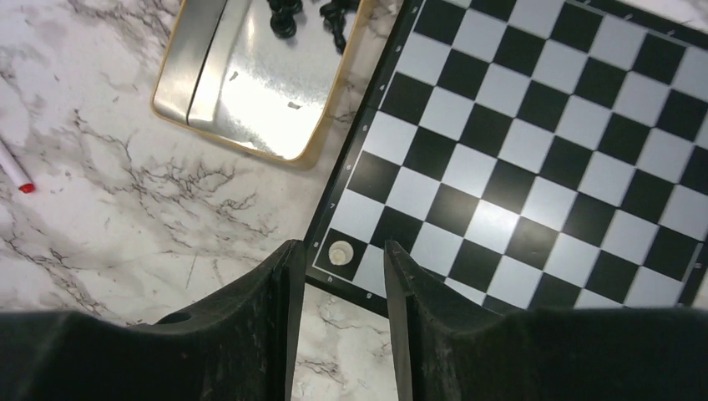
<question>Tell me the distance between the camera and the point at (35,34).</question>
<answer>305 mm from the camera.</answer>
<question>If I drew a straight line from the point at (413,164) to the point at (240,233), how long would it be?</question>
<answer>Best guess: 149 mm.</answer>
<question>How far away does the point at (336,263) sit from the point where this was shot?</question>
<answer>271 mm from the camera.</answer>
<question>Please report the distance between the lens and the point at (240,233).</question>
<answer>About 295 mm.</answer>
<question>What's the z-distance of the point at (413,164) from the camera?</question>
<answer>Roughly 271 mm.</answer>
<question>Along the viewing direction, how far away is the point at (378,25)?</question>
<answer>287 mm from the camera.</answer>
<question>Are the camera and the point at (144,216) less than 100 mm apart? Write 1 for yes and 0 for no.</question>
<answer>0</answer>
